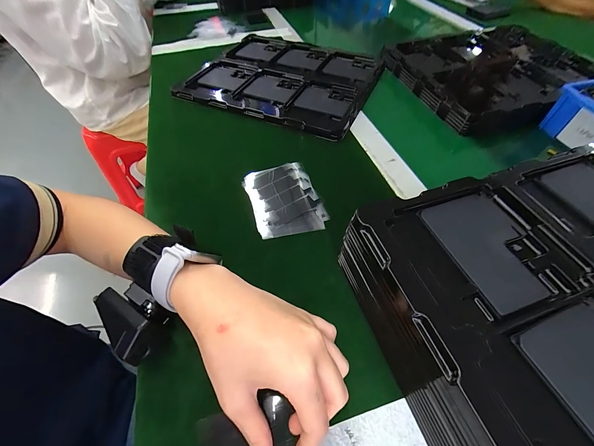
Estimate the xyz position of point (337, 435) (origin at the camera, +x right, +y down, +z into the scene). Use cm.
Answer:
(3.0, 15.5, 18.5)

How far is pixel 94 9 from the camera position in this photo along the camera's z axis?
0.557 meters

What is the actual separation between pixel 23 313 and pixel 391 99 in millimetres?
654

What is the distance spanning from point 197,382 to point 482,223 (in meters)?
0.270

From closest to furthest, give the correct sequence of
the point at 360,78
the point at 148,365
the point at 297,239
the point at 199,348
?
the point at 199,348 → the point at 148,365 → the point at 297,239 → the point at 360,78

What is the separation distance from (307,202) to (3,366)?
32.0 cm

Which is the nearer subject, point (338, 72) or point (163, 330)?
point (163, 330)

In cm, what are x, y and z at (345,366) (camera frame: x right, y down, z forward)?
(3.6, 10.7, 19.0)

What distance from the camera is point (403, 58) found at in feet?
1.697

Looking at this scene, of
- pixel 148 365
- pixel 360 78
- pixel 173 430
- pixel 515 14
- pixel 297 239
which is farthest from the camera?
pixel 515 14

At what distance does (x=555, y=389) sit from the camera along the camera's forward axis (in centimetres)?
14.2

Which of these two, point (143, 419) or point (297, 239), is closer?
point (143, 419)

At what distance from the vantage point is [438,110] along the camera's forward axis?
0.438 m

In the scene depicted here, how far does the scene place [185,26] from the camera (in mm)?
726

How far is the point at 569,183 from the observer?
0.263 metres

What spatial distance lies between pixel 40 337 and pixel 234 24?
29.27 inches

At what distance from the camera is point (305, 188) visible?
0.330m

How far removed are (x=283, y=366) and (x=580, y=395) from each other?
0.542 feet

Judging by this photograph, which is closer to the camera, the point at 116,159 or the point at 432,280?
the point at 432,280

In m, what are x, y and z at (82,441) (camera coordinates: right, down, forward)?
(-0.228, 0.233, 0.270)

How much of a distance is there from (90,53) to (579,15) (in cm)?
132.0

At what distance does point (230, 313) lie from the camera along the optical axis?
0.172m

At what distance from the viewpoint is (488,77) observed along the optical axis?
516 mm
